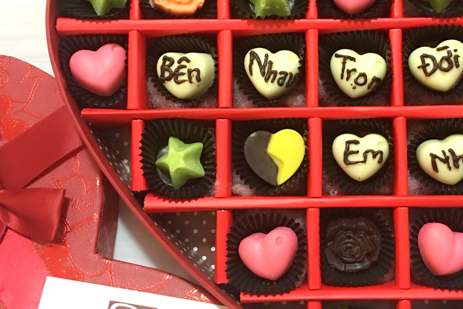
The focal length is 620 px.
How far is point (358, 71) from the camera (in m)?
0.285
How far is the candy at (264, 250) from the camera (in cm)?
28.8
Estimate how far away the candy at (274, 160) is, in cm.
29.2
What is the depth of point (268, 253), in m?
0.280
